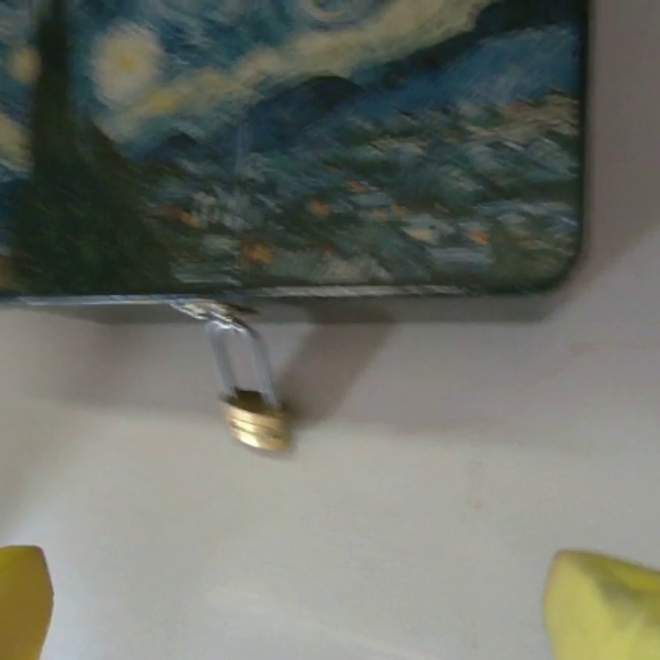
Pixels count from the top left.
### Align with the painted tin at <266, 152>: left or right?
It's left for the painted tin at <266, 152>.

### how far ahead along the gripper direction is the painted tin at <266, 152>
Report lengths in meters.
0.138 m ahead.

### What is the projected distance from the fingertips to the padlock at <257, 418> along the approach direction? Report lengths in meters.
0.153 m more.

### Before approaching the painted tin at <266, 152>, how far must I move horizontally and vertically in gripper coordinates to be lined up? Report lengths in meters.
Go 0.011 m to the left and 0.046 m up.

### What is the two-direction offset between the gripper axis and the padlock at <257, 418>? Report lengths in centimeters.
The sideways and vertical offset from the gripper's axis to the padlock at <257, 418> is 1.8 cm to the left and 6.6 cm down.

